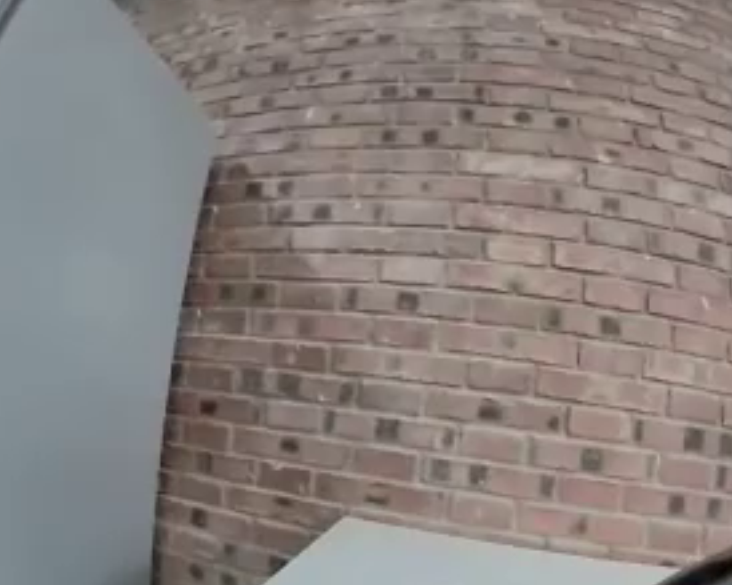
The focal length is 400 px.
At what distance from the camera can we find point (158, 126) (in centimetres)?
66.2

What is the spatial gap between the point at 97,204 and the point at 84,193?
28mm

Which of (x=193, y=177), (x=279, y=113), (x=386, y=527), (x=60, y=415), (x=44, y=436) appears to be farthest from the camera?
(x=279, y=113)

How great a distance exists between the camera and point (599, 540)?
54.9 centimetres

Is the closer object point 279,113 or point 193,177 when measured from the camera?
point 193,177

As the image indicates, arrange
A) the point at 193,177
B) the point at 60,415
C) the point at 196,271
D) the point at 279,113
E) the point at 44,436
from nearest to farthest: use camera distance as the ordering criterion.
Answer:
1. the point at 44,436
2. the point at 60,415
3. the point at 193,177
4. the point at 196,271
5. the point at 279,113

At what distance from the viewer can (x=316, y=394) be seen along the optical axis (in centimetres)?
70.5

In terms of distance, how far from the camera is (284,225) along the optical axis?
0.83m

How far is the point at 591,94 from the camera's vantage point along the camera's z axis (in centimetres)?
82.7

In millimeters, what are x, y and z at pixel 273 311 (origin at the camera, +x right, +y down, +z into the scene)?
(-175, 31, 771)

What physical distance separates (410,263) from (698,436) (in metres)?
0.60

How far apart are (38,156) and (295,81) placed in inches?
25.47

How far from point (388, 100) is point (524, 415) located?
69.1 centimetres

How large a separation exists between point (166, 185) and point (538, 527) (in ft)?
2.86

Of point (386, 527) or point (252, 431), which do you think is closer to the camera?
point (386, 527)

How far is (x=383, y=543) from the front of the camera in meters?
0.50

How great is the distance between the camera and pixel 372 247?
0.78m

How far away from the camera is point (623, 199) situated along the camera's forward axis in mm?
742

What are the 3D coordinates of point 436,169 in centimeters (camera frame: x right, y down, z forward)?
(13.6, -24.0, 81.5)

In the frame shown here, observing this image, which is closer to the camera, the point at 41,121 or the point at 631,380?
the point at 41,121

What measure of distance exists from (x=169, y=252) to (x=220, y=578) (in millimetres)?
636

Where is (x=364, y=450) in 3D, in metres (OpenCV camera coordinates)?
(0.001, 0.269, 0.660)

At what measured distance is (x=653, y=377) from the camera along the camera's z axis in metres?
0.63
